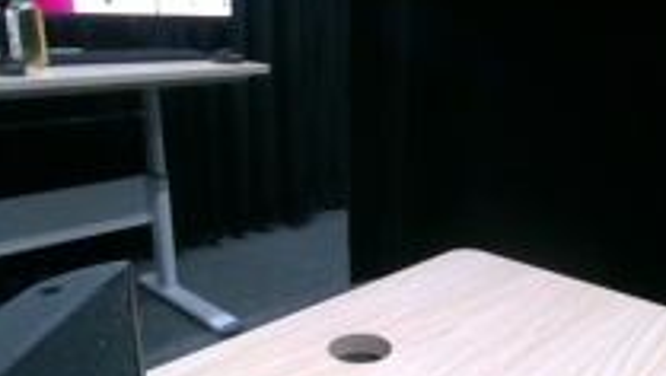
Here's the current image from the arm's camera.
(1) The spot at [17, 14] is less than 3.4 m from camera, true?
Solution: Yes.
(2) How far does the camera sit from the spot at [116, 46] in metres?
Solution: The distance from the camera to the spot at [116, 46] comes out to 2.22 m.
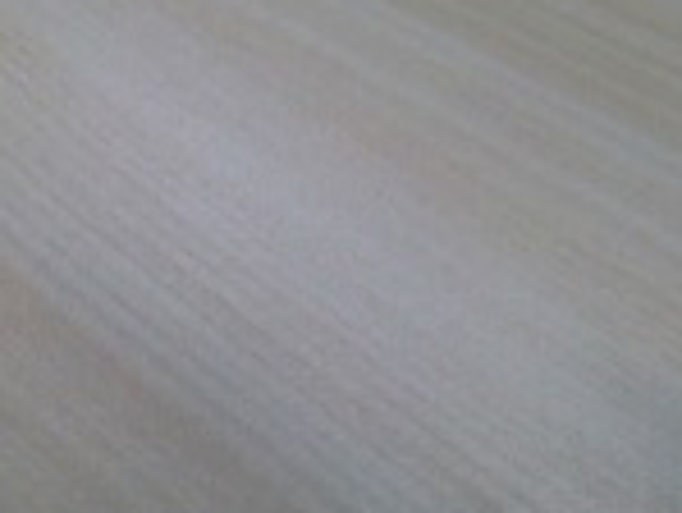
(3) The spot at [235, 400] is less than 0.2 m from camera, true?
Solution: Yes.
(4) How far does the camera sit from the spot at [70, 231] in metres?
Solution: The distance from the camera to the spot at [70, 231] comes out to 0.13 m.
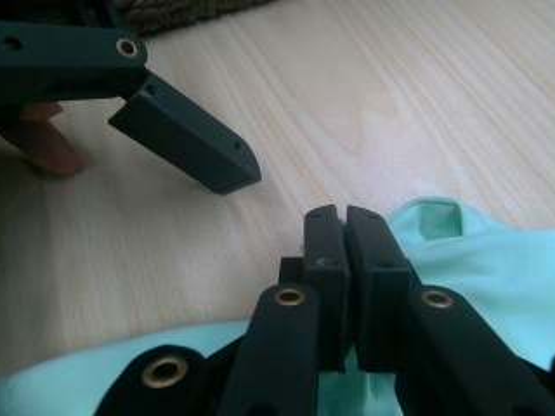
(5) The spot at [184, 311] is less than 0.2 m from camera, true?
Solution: Yes.
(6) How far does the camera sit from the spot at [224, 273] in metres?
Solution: The distance from the camera to the spot at [224, 273] comes out to 0.12 m.
